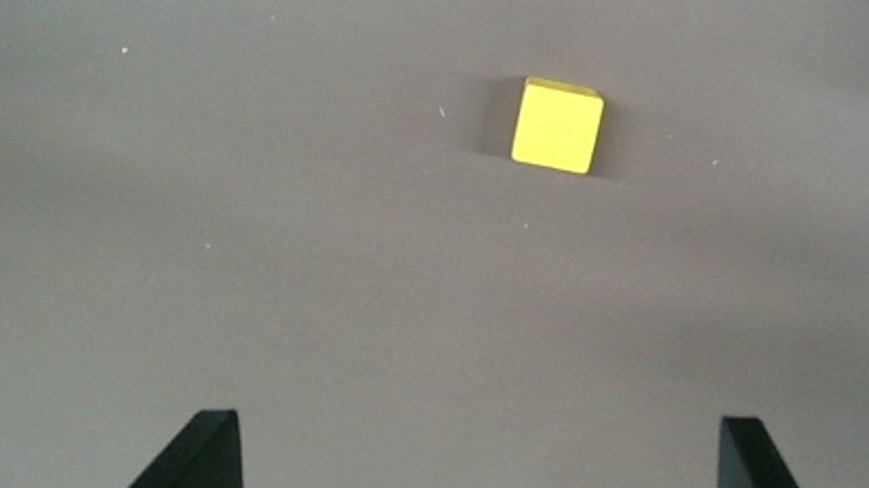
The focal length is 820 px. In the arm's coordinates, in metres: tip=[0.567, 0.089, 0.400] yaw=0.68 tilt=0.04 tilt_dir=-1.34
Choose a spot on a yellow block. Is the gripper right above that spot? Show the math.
Yellow block: pixel (562, 114)
Spot straight below the gripper: (529, 148)
Gap right in the picture ≈ 0.021 m
Gap up in the picture ≈ 0.021 m
Picture right, in the arm's axes = (cos(yaw), sin(yaw)) = (cos(0.68), sin(0.68)) = (0.778, 0.629)
Picture up, in the arm's axes = (-sin(yaw), cos(yaw)) = (-0.629, 0.778)
Move = gap right * picture right + gap up * picture up = 0.021 * (0.778, 0.629) + 0.021 * (-0.629, 0.778) = (0.003, 0.030) m
New position = tip + move = (0.567, 0.089) + (0.003, 0.030) = (0.570, 0.119) m
Length of the move = sqrt(0.003^2 + 0.030^2) = 0.030 m
Lined up (within 0.02 m)? 0.030 >= 0.02, so no
